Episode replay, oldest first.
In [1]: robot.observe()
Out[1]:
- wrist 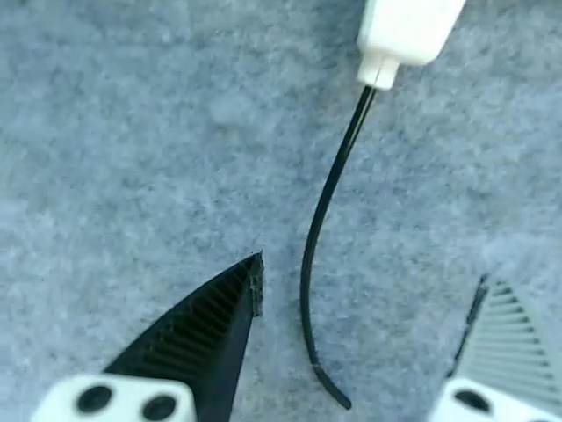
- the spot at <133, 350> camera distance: 9 centimetres
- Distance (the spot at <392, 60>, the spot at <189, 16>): 6 centimetres
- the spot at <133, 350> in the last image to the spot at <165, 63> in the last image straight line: 9 centimetres
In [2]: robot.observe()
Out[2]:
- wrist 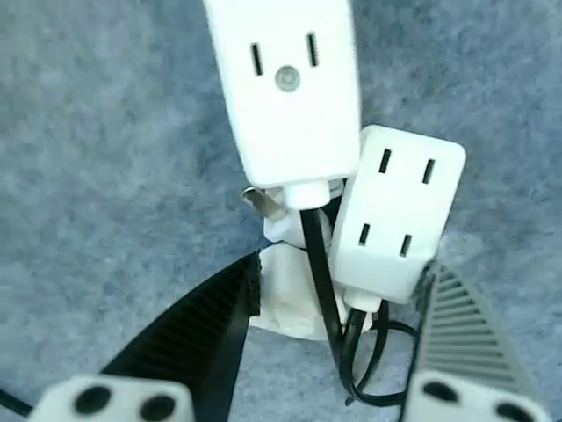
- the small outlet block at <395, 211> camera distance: 12 centimetres
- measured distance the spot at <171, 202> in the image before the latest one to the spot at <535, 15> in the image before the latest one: 12 centimetres
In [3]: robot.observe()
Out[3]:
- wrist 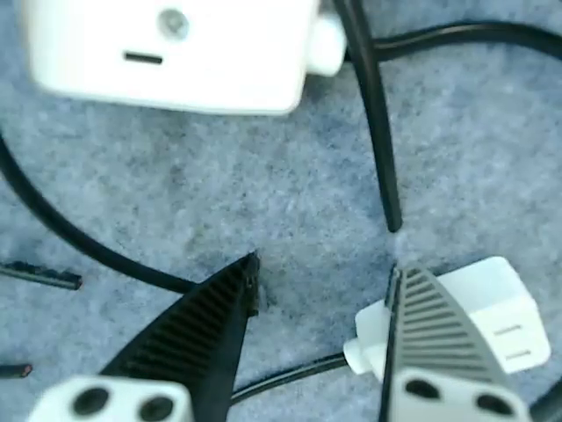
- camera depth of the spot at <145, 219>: 11 centimetres
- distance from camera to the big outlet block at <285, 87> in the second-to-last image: 9 centimetres
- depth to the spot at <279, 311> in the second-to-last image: 13 centimetres
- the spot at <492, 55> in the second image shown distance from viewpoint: 11 centimetres
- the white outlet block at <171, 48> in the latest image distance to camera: 7 centimetres
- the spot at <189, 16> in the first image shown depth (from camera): 12 centimetres
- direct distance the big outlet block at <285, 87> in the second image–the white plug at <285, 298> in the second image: 7 centimetres
